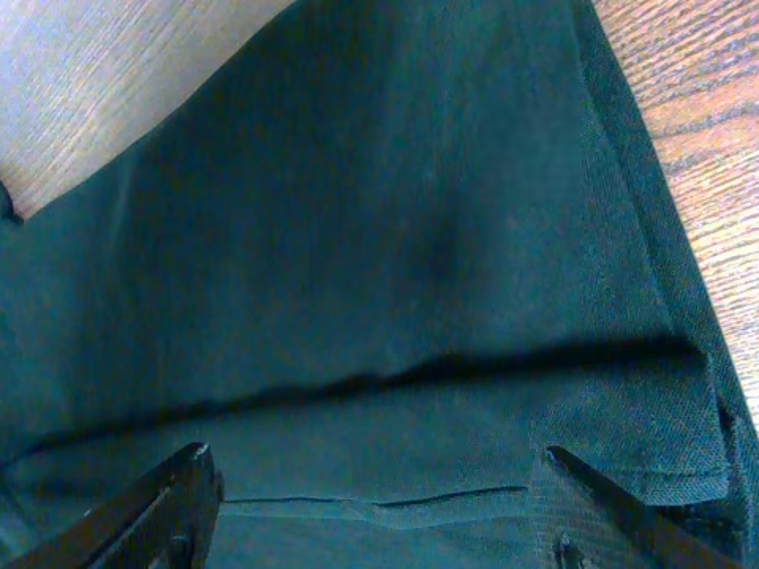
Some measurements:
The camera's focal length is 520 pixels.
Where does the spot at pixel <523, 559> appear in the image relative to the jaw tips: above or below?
Below.
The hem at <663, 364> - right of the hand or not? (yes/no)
Yes.
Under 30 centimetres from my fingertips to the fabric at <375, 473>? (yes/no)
Yes.
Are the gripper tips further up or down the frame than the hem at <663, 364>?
Down.
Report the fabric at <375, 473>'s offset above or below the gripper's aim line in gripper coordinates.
Down by 8.7 centimetres.
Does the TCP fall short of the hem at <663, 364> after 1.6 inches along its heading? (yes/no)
Yes.
